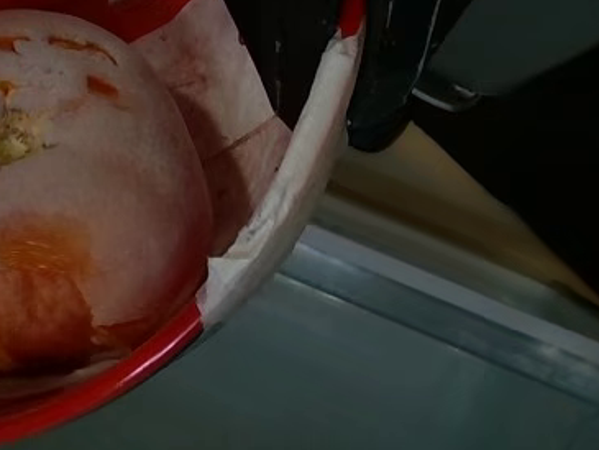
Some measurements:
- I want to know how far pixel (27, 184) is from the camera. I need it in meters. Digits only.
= 0.099
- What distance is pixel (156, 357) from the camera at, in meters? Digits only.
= 0.085
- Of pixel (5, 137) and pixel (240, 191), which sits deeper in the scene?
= pixel (240, 191)
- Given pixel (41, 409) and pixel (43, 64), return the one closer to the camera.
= pixel (41, 409)
